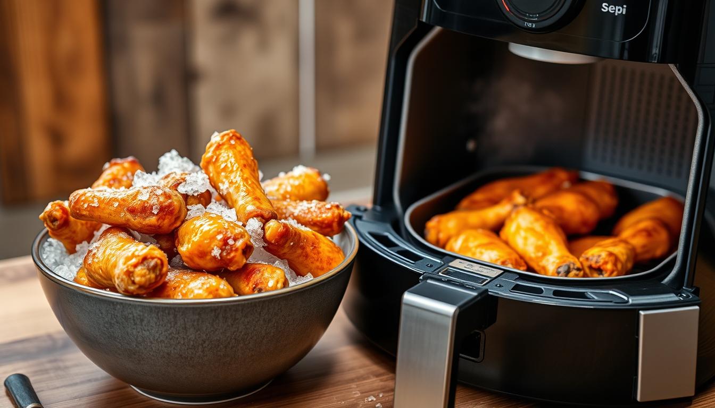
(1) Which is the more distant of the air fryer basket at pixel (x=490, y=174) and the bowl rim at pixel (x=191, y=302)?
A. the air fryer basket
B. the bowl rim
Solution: A
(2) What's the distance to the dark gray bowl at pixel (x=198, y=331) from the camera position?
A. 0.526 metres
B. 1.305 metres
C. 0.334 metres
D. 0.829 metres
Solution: D
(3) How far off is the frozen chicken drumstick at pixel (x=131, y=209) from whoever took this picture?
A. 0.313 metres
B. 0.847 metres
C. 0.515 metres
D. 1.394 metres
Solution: B
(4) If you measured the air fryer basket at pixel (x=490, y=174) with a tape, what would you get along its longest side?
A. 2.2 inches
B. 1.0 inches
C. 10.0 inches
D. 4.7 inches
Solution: C
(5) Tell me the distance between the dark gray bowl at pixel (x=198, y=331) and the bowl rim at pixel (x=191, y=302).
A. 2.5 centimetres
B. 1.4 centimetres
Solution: A
